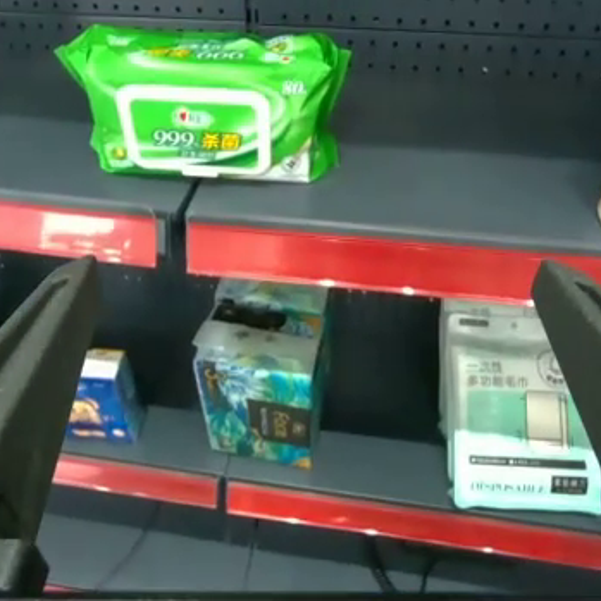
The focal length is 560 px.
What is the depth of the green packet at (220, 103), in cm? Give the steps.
Actual size: about 18.3 cm
Opposite edges: (89, 98), (330, 109)
Size in pixels = sqrt((330 - 89)^2 + (109 - 98)^2) = 241 px
Depth = focal length * actual size / size in pixels = 560 * 18.3 / 241 = 42.5 cm
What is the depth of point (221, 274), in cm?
44.1
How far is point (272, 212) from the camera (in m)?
0.434
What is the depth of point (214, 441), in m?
0.703
